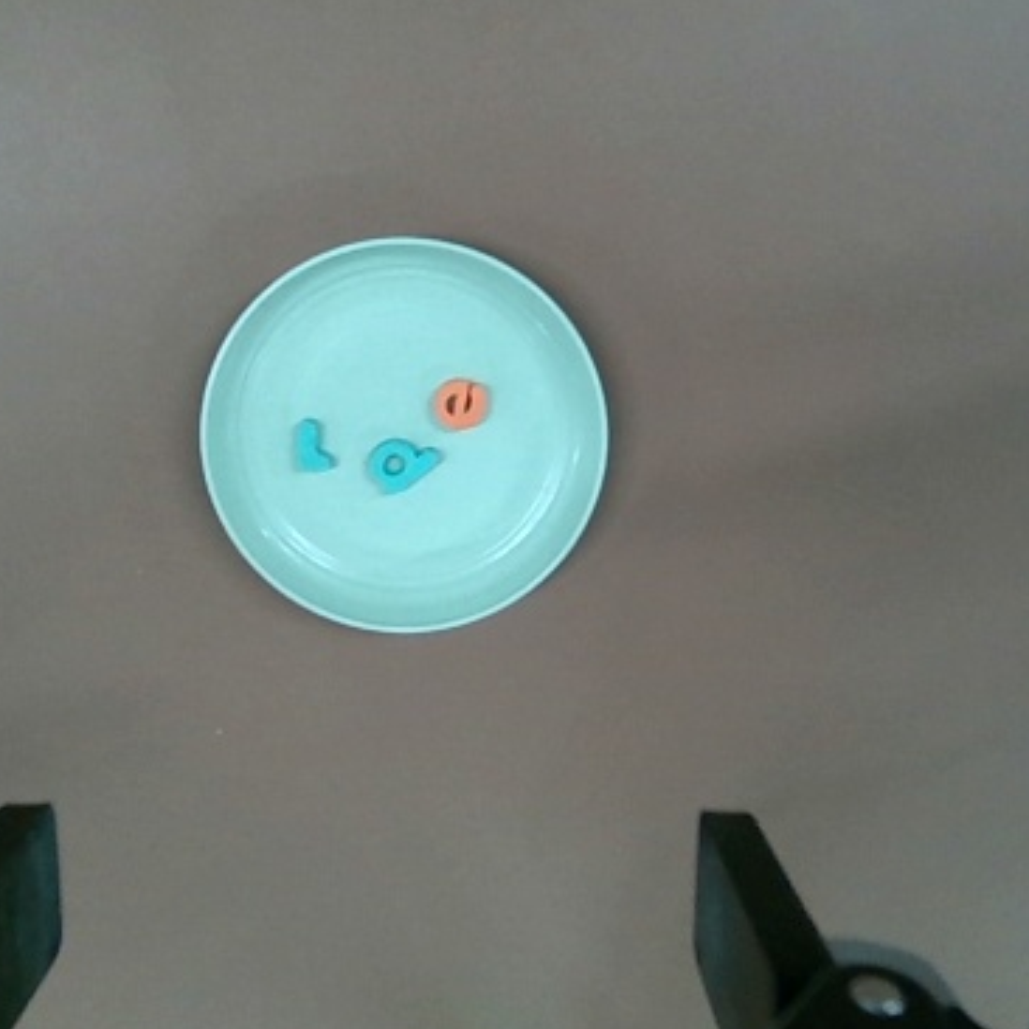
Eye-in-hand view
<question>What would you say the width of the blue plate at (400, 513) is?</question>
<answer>19.8 centimeters</answer>
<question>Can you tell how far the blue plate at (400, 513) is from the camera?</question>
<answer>56.4 centimeters</answer>
